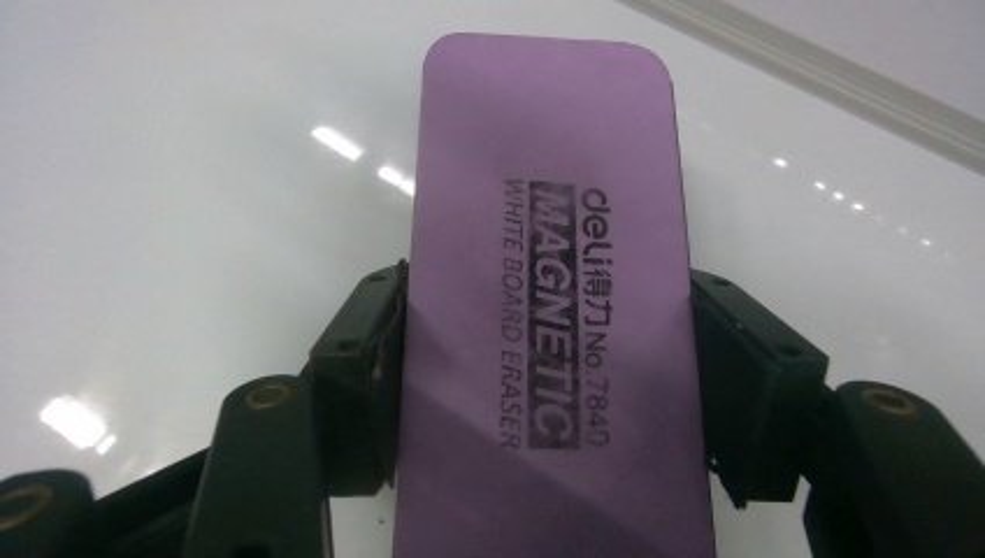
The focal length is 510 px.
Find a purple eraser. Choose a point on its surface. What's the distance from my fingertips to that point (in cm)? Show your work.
Where the fingertips would meet: at (531, 308), depth ≈ 11.2 cm
Purple eraser: at (551, 447), depth ≈ 7.3 cm
Forward = object depth − fingertip depth = 7.3 − 11.2 = -3.9 cm
Right of the fingertips ≈ 0.0 cm
Down from the fingertips ≈ 1.8 cm
Distance = √(forward² + right² + down²) = √((-3.9)² + 0.0² + 1.8²) = 4.3 cm
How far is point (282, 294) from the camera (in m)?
0.132
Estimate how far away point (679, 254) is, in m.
0.082
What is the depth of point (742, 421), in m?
0.070
